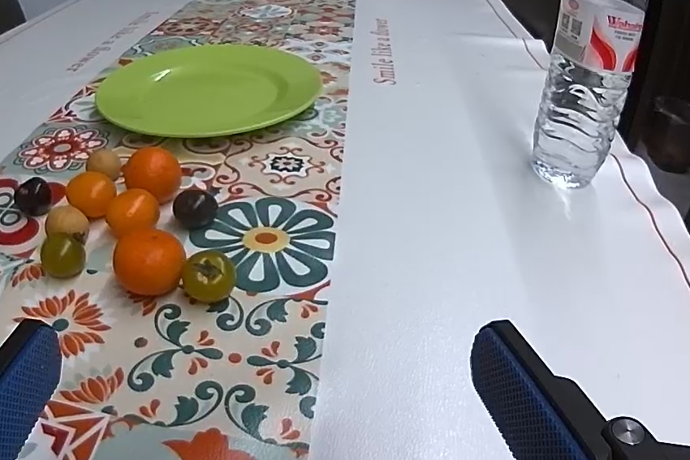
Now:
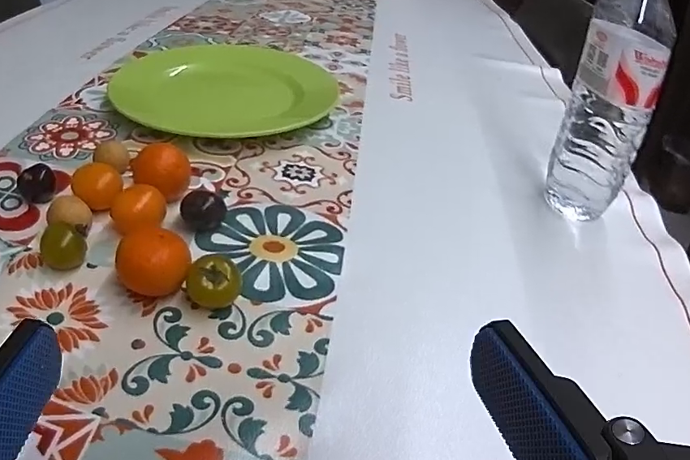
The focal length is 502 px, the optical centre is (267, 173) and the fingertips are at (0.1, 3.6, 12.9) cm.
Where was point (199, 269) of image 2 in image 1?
[193, 265]
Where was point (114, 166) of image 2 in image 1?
[107, 174]
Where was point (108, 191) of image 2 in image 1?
[102, 199]
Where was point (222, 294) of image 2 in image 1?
[218, 287]
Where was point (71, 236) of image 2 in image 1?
[70, 245]
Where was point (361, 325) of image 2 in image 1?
[356, 308]
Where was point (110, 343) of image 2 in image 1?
[114, 343]
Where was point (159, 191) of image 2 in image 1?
[151, 194]
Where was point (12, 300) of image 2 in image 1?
[18, 311]
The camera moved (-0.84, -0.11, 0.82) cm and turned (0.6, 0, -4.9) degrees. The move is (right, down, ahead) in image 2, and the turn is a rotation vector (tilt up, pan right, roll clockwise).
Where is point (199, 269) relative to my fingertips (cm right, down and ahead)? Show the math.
In image 1: (193, 265)
Lens distortion: small
With the camera's turn undone = (193, 265) rotated by (-0.6, 0, 4.9) degrees = (185, 264)
Parallax in x = 185 - 199 = -14 px
Pixels from centre = 185 - 267 = -82 px
Depth = (focal length × move right - pixels from centre × move ahead) / parallax = (502 × (-0.84) - (-82) × 0.82) / (-14) = (-421.68 - (-67.24)) / (-14) = -354.44 / (-14) = 25.3 cm
Right of the camera ≈ -3.5 cm
Down from the camera ≈ 5.0 cm
Offset = (right, down, depth) - fingertips = (-3.5, 5.0, 25.3) - (0.1, 3.6, 12.9) = (-3.6, 1.4, 12.4) cm
Between the fingers? no
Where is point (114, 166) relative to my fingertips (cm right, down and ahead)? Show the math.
In image 1: (107, 174)
Lens distortion: small
With the camera's turn undone = (107, 174) rotated by (-0.6, 0, 4.9) degrees = (107, 166)
Parallax in x = 107 - 114 = -7 px, too small to triangulate
Estimated depth ≈ 35.0 cm
Right of the camera ≈ -11.0 cm
Down from the camera ≈ -0.5 cm
Offset = (right, down, depth) - fingertips = (-11.0, -0.5, 35.0) - (0.1, 3.6, 12.9) = (-11.1, -4.1, 22.1) cm
Between the fingers? no
